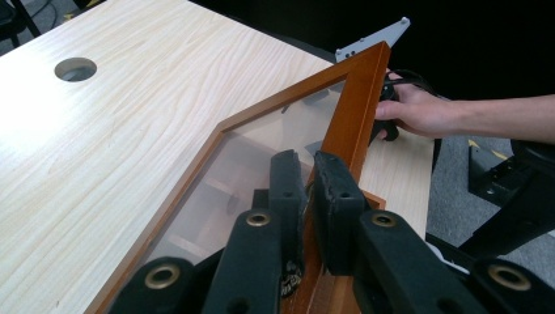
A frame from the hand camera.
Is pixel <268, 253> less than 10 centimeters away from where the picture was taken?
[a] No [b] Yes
[b] Yes

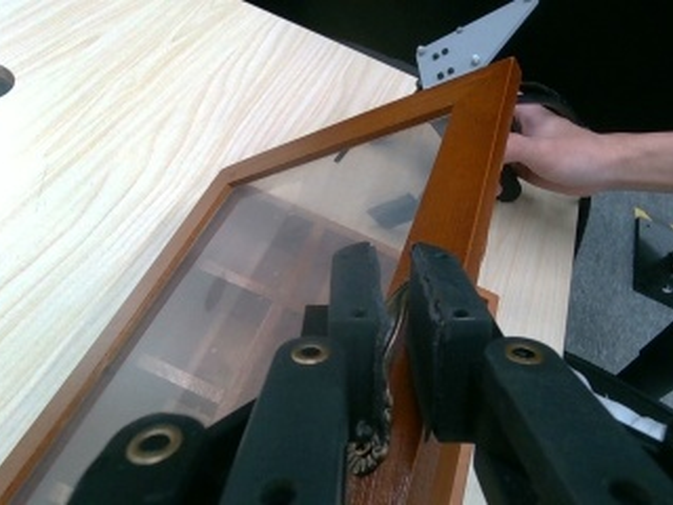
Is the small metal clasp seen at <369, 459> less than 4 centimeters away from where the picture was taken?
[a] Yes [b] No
[b] No

